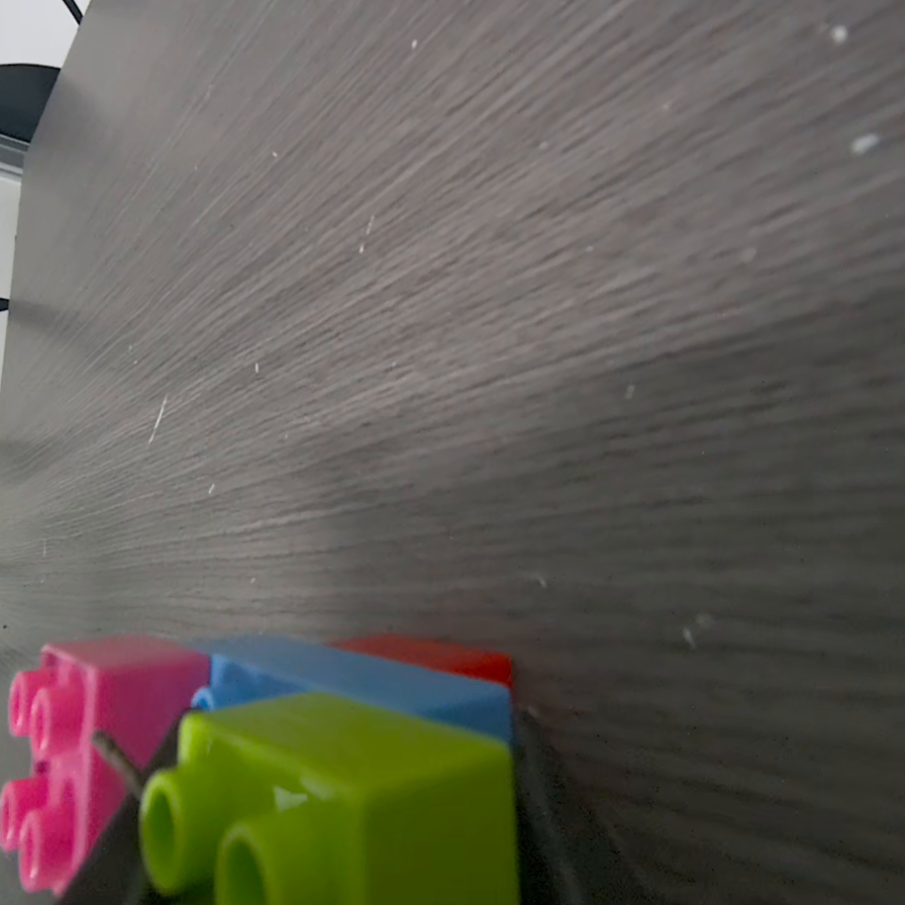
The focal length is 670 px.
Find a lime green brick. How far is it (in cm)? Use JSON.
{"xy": [326, 824], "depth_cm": 5.9}
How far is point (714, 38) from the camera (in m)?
0.095
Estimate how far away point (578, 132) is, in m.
0.113
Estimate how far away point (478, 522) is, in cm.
12.1
